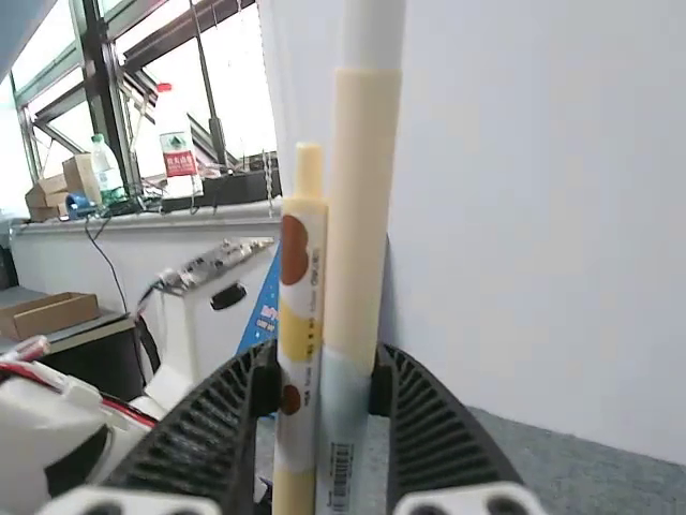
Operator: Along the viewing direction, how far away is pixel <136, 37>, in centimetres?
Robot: I'd estimate 134.9 centimetres.
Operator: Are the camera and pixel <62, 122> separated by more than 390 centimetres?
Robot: no
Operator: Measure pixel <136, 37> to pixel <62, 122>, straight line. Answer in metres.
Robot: Estimated: 0.684 metres.
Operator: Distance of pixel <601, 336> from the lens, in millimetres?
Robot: Depth: 460 millimetres.
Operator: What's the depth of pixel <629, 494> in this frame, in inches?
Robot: I'd estimate 16.0 inches.
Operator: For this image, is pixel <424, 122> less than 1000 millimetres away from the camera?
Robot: yes
